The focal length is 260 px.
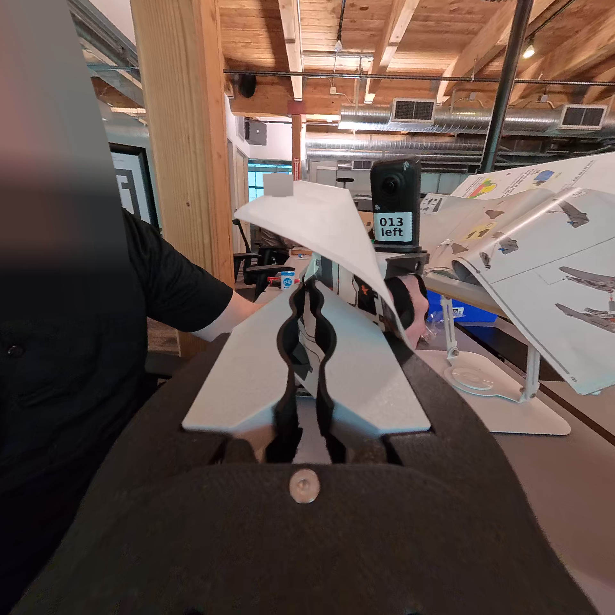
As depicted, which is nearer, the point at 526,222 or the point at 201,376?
the point at 201,376

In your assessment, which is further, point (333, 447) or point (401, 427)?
point (333, 447)

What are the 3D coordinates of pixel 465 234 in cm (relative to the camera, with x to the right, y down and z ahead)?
(28.4, -13.1, 46.3)

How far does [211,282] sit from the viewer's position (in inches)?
19.14

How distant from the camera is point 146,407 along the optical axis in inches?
2.69

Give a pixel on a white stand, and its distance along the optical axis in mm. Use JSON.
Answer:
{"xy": [499, 409], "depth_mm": 387}

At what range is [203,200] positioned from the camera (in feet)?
2.596

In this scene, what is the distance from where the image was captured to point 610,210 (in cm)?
31.8

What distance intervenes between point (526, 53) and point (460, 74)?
0.762m

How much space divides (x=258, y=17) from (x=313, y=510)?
5010 millimetres

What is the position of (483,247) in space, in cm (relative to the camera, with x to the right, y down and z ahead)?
(24.0, -8.2, 35.1)

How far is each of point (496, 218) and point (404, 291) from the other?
1.145 feet

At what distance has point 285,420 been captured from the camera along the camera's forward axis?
0.239ft

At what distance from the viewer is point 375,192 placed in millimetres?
257

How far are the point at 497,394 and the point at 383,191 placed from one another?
1.238 ft

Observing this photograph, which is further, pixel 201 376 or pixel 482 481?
pixel 201 376

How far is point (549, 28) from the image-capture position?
3288 millimetres

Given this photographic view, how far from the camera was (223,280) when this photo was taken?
3.000ft
